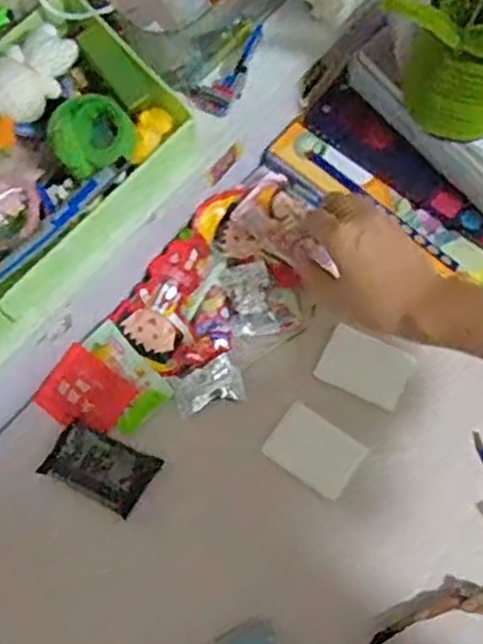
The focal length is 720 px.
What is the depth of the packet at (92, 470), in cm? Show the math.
Endpoints: (56, 440), (146, 489)
Real size ~ 8.3 cm
Apparent size = sqrt((146 - 56)**2 + (489 - 440)**2) = 102 px
Depth = focal length * real size / apparent size = 720 * 8.3 / 102 = 58.6 cm
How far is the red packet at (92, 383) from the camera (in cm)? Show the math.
Endpoints: (49, 374), (117, 426)
Real size ~ 7.1 cm
Apparent size = sqrt((117 - 49)**2 + (426 - 374)**2) = 86 px
Depth = focal length * real size / apparent size = 720 * 7.1 / 86 = 59.4 cm
